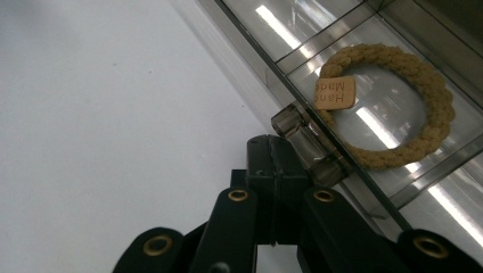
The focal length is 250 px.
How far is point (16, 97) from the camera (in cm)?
14.1
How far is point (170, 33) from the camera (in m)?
0.137
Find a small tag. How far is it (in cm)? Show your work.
Position in the image: (334, 88)
Edges: (314, 93), (354, 93)
Apparent size = 354 - 314 = 40 px
True size ≈ 1.6 cm
Distance = focal length · true size / apparent size = 250 · 1.6 / 40 = 10.0 cm
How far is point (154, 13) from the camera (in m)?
0.143
